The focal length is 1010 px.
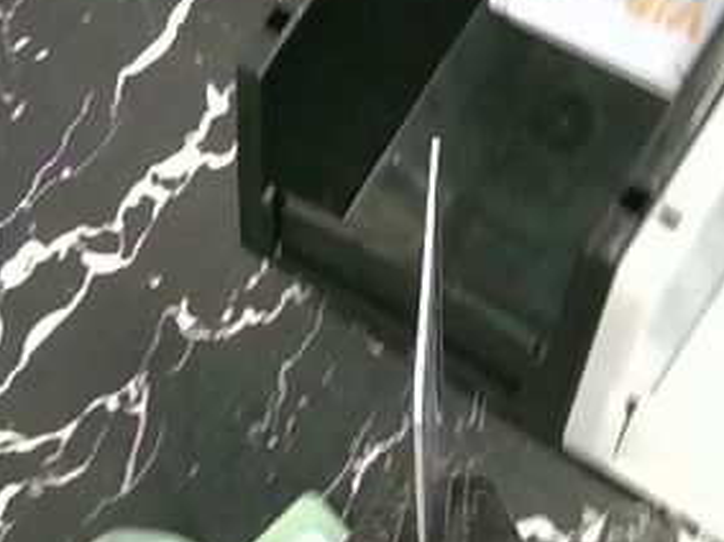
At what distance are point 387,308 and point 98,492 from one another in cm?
12.9

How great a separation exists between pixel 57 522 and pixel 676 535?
0.210 metres

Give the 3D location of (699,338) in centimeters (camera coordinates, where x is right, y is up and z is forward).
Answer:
(10.2, -2.0, 29.3)

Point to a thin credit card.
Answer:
(433, 320)

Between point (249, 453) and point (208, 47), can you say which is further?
point (208, 47)

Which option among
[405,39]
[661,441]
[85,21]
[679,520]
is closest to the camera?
[661,441]

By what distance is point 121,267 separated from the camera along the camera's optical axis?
37.6 centimetres

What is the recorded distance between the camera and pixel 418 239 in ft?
1.107

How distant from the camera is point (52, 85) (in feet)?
1.350

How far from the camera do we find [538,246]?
1.050 feet

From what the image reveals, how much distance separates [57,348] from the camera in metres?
0.375

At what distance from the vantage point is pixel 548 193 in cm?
32.5

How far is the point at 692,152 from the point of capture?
23.5 centimetres

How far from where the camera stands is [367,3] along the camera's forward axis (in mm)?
305

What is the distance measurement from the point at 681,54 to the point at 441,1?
3.11 inches

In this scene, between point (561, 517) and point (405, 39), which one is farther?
point (405, 39)

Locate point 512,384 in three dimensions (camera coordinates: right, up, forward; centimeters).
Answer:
(4.2, -3.2, 27.7)

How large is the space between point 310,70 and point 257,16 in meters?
0.099
